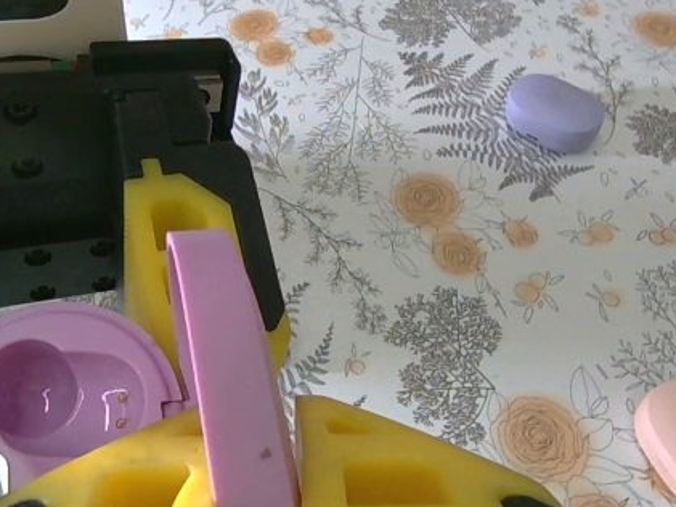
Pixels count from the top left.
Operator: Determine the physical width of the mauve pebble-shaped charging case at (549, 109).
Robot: 5.7 cm.
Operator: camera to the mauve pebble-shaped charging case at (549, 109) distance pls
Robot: 38.6 cm.
